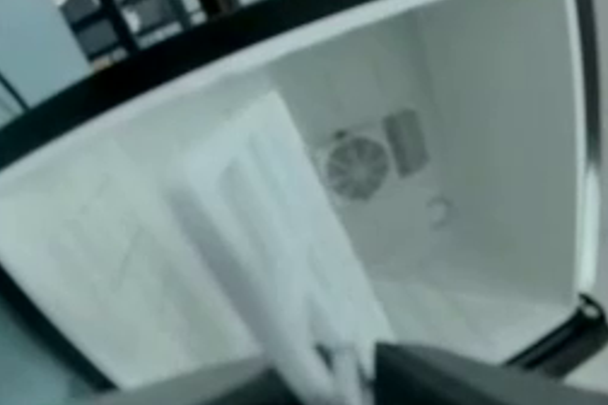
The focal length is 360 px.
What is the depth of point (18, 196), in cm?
16.9
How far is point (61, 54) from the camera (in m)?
0.417
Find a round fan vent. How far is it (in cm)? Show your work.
Location: (358, 160)
Opposite edges: (326, 160), (387, 175)
Size in the image = sqrt((387 - 326)^2 + (175 - 160)^2) = 63 px
Physical size ≈ 8.0 cm
Distance from the camera = focal length * physical size / size in the image = 360 * 8.0 / 63 = 45.7 cm
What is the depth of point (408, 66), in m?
0.416
